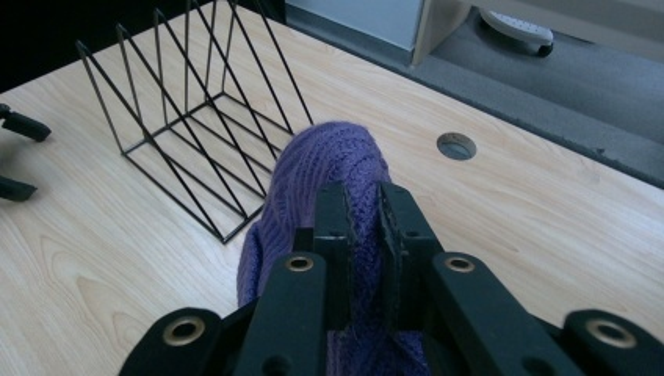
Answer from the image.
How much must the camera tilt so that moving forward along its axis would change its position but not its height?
52 degrees
